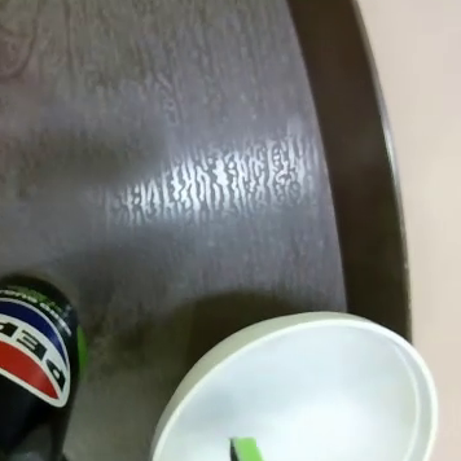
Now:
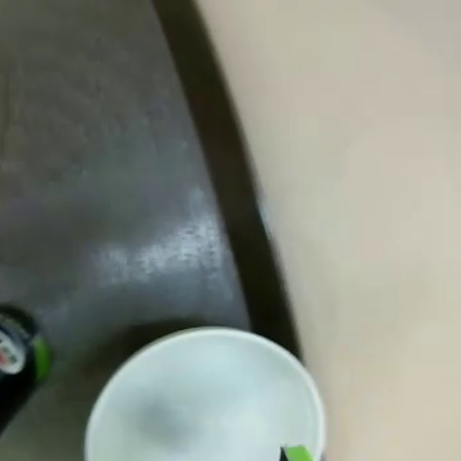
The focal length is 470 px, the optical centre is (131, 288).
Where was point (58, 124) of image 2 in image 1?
[116, 12]
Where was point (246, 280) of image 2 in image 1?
[348, 246]
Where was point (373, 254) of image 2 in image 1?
out of view
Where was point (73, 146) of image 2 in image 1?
[134, 43]
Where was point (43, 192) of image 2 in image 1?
[88, 102]
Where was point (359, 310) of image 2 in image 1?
[459, 294]
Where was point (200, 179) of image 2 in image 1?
[302, 107]
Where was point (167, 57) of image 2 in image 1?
out of view
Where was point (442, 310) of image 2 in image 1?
out of view
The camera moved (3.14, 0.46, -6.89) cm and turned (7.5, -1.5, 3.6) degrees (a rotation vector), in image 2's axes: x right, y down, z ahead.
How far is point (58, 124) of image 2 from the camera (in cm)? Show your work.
In image 1: (116, 12)
Lens distortion: too large to triangulate
Estimated depth ≈ 23.9 cm
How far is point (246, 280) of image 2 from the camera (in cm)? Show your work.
In image 1: (348, 246)
Lens distortion: too large to triangulate
Estimated depth ≈ 24.5 cm
